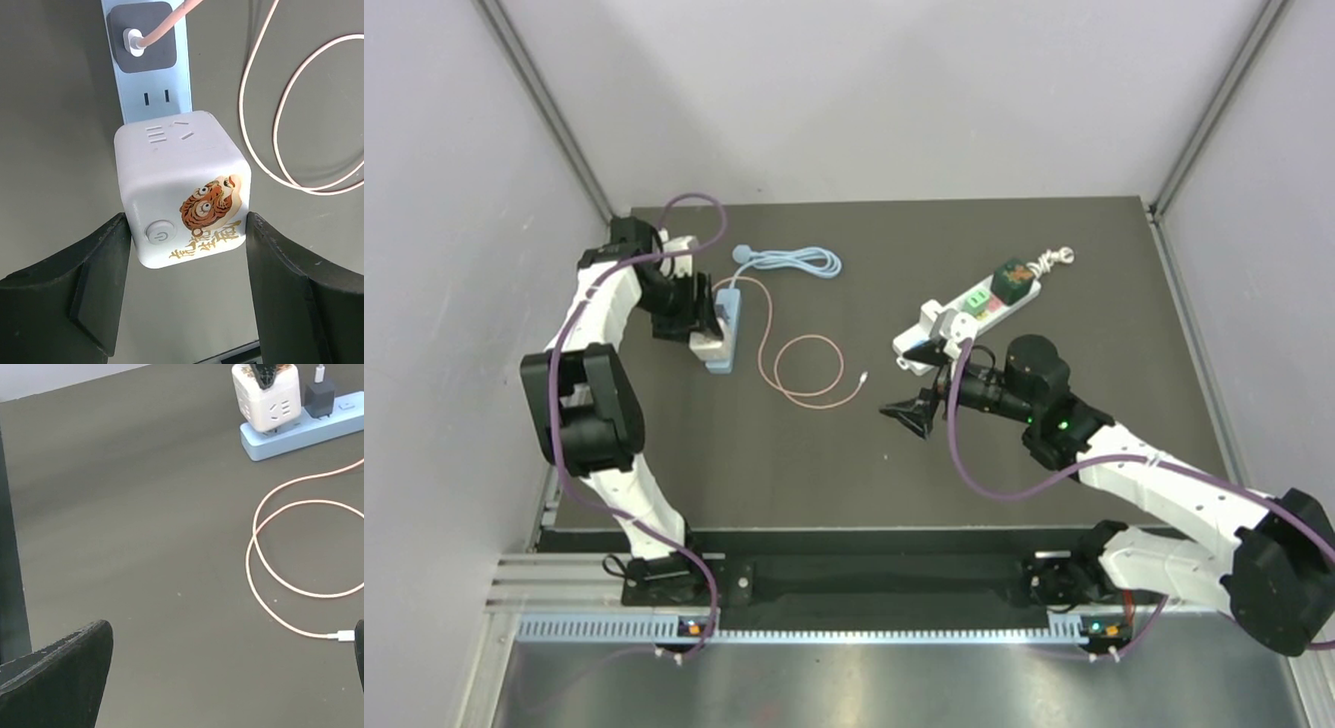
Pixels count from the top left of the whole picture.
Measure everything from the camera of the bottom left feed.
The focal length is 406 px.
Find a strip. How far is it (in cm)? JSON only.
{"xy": [326, 423], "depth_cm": 48.1}
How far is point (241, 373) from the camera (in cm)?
41.4
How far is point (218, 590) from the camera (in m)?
0.393
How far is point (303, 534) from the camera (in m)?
0.427
